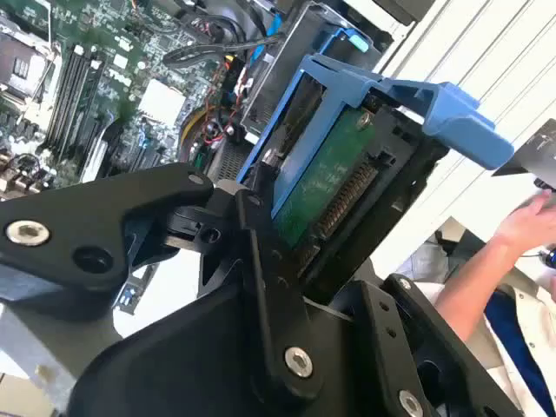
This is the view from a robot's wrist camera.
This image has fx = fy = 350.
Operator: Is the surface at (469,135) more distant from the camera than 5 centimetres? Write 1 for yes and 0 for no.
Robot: 1
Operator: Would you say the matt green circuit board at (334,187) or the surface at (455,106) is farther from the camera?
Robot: The matt green circuit board at (334,187)
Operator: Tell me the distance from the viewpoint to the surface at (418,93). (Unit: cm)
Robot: About 9.5 centimetres
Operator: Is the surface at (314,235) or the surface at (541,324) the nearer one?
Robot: The surface at (314,235)
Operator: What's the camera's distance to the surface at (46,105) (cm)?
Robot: About 43.0 centimetres
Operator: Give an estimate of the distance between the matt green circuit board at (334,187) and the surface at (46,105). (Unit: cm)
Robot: About 46.2 centimetres
